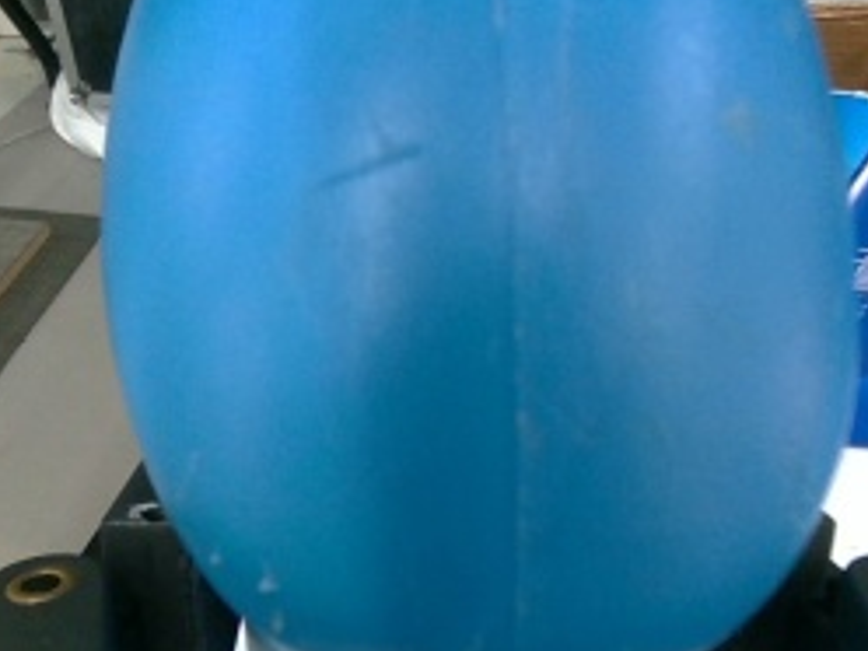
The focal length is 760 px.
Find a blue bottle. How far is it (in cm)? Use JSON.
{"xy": [481, 309], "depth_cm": 4.8}
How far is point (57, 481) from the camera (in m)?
1.167
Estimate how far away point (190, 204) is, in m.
0.051
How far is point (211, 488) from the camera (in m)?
0.056
